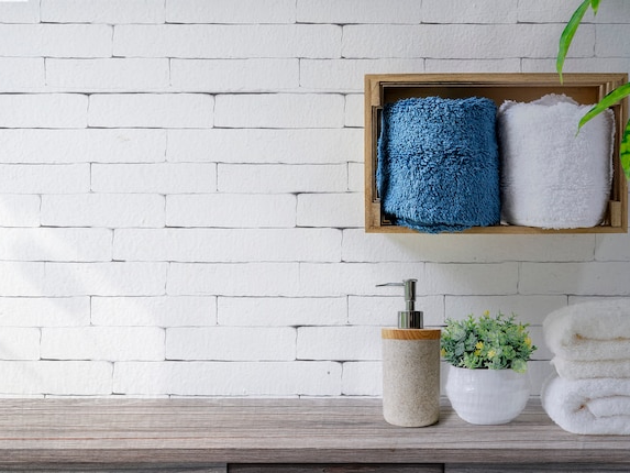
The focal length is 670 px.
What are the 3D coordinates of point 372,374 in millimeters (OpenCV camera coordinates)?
(117, 281, 1358)

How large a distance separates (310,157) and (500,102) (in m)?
0.40

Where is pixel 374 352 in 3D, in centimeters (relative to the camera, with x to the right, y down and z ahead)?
(12, 24, 136)

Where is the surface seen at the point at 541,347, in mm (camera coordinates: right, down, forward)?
(460, 225, 1349)

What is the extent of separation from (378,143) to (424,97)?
16 cm

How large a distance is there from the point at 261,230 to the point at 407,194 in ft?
1.13

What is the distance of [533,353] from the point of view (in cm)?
135

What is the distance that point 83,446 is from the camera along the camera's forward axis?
104 centimetres

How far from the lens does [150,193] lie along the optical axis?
137 cm

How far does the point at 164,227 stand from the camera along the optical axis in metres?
1.37

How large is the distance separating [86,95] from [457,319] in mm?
886

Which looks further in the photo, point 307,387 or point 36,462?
point 307,387

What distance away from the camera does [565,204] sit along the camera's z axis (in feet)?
3.78

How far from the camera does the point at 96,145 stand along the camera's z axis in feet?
4.49

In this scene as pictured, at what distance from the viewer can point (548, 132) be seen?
1157 millimetres

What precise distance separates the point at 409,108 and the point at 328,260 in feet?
1.18

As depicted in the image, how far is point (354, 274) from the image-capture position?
1.36 meters

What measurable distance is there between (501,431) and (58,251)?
93cm

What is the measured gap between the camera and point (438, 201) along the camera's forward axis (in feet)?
3.74

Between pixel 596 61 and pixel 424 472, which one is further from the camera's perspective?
pixel 596 61

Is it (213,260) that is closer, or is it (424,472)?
(424,472)
